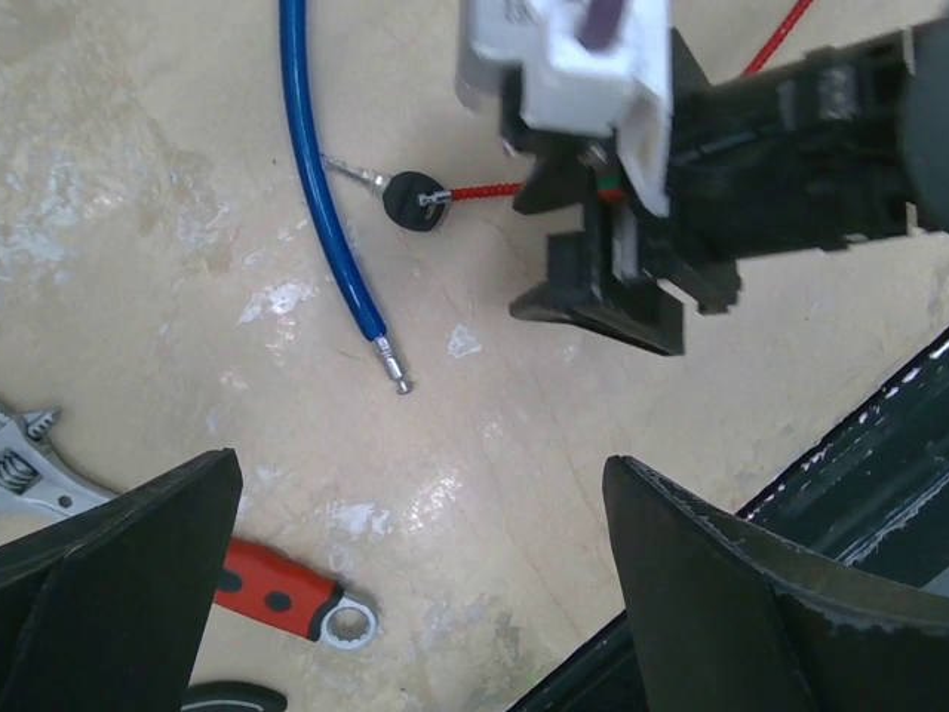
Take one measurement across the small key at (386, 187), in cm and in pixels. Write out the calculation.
True size ≈ 6.1 cm
Edge pixels: (325, 157), (442, 215)
Size in pixels = √((442 − 325)² + (215 − 157)²) = 131 px
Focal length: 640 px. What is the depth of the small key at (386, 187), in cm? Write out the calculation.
Depth = focal length × true size / size in pixels = 640 × 6.1 / 131 = 29.8 cm
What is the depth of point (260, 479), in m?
0.331
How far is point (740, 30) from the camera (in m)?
0.305
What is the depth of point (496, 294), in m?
0.322
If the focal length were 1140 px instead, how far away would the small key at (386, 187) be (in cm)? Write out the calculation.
Depth = focal length × true size / size in pixels = 1140 × 6.1 / 131 = 53.1 cm
